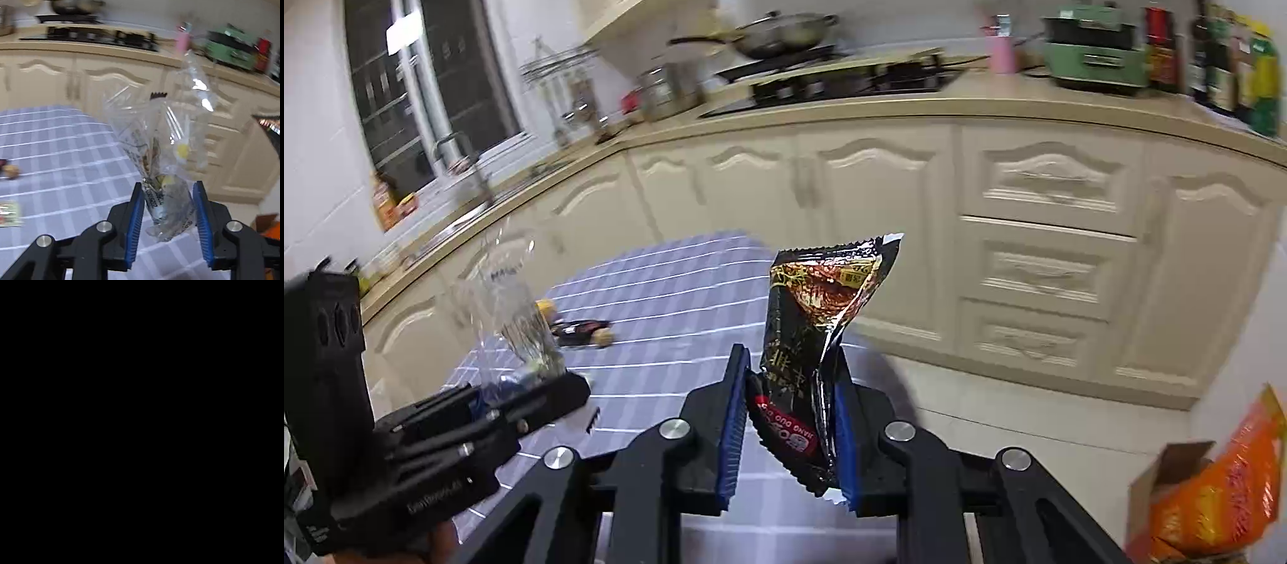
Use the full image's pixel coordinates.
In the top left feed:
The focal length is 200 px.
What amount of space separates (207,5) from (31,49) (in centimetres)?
108.3

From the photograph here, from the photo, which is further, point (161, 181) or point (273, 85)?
point (273, 85)

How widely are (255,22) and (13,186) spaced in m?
1.504

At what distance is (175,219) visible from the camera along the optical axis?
0.110 metres

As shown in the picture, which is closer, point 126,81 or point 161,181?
point 161,181

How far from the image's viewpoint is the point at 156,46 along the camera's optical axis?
1005 millimetres

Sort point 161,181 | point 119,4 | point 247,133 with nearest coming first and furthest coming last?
1. point 161,181
2. point 247,133
3. point 119,4

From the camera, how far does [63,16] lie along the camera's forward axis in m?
0.867

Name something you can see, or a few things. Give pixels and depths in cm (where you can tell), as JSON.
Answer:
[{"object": "checked table", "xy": [50, 148], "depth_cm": 31.5}, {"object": "crumpled clear plastic bag", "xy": [159, 141]}]

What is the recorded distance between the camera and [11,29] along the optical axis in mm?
1184

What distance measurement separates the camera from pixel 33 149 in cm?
30.5

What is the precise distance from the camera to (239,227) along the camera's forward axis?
0.070 m

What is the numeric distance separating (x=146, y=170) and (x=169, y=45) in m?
1.217

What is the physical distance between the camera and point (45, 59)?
2.743ft

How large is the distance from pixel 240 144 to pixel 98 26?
0.924m

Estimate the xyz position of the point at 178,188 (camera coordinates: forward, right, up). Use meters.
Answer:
(0.104, 0.020, -0.026)

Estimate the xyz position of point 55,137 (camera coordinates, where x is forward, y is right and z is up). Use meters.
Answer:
(0.342, -0.154, 0.004)

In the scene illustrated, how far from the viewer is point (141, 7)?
44.53 inches
